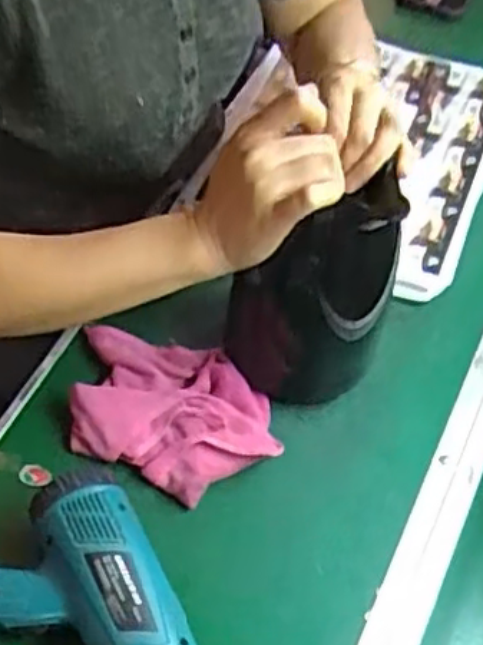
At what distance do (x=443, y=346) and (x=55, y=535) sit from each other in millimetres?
399

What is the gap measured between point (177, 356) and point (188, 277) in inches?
4.76

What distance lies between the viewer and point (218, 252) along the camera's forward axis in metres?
0.62

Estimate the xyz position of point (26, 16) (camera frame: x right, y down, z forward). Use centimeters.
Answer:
(-15.2, -20.7, 63.5)

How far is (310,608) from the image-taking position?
2.026 feet

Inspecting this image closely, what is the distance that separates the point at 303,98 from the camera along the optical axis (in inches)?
23.29

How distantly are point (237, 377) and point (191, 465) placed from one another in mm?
102

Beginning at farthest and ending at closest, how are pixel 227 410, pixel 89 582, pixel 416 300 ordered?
pixel 416 300 > pixel 227 410 > pixel 89 582

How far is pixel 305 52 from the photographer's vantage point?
93.2cm

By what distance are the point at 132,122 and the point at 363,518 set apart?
0.37m

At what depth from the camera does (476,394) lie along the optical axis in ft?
2.51

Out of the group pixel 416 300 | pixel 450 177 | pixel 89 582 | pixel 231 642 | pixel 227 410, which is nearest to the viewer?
pixel 89 582

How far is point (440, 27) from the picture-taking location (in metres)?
1.17

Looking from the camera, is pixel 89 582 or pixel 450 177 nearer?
pixel 89 582

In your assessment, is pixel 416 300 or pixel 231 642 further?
pixel 416 300

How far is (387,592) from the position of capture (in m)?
0.63

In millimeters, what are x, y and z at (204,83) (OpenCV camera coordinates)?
(-36, -208, 823)

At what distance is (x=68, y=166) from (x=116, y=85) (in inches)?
4.31

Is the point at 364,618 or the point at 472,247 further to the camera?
the point at 472,247

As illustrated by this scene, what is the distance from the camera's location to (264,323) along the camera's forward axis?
743mm

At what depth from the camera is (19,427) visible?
2.248ft

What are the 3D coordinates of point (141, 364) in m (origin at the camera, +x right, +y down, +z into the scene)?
(-0.086, 0.037, 0.721)

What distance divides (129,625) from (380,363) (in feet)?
1.15
